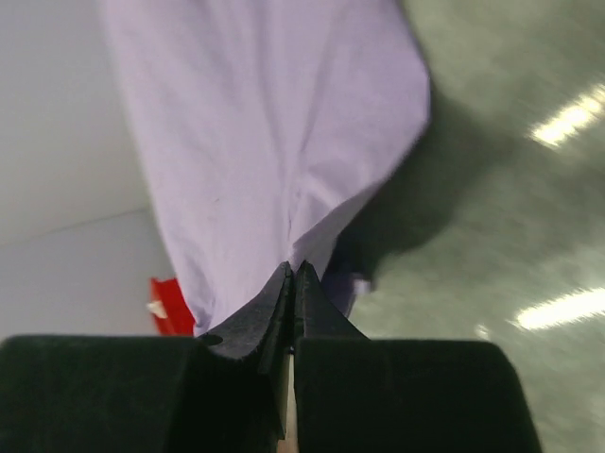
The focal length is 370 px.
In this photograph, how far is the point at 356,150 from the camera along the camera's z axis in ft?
0.68

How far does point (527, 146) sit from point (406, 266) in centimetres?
9.6

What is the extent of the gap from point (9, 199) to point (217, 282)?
2.213 feet

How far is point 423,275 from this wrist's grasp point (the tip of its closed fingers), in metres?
0.09

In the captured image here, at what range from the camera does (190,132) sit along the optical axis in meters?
0.35

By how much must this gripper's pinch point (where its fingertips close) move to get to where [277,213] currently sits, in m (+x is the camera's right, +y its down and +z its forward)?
(-0.020, -0.027, 0.138)

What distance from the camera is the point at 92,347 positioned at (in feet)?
0.11

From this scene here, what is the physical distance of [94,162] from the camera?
2.570 feet

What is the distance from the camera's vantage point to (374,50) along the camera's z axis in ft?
0.60

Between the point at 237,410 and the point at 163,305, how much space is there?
694 mm

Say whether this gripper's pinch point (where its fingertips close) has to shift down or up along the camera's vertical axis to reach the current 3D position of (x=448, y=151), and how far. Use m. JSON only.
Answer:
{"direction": "up", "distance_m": 0.051}

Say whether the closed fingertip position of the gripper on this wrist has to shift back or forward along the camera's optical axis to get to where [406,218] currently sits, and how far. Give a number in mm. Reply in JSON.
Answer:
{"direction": "forward", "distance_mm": 51}

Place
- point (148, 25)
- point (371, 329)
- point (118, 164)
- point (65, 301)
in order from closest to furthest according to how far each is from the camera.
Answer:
point (371, 329)
point (148, 25)
point (118, 164)
point (65, 301)

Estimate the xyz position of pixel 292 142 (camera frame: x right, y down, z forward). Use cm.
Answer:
(-1.2, -5.7, 25.7)

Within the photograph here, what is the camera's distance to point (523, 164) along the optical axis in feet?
0.46

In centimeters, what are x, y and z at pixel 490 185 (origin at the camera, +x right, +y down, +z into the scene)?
(7.6, -1.7, 15.5)

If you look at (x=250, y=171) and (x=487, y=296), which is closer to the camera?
(x=487, y=296)

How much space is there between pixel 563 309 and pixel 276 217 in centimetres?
19.5

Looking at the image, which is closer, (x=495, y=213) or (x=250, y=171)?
(x=495, y=213)

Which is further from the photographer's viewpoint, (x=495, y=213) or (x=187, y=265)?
(x=187, y=265)

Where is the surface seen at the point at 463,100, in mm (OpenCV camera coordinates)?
(63, -51, 153)

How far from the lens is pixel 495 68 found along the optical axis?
138 millimetres

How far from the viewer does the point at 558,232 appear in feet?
0.46

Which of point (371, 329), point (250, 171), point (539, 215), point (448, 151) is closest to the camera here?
point (539, 215)

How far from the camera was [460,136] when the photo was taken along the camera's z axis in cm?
15.9

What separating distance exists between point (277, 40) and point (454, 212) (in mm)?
162

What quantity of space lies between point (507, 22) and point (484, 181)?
6.0 cm
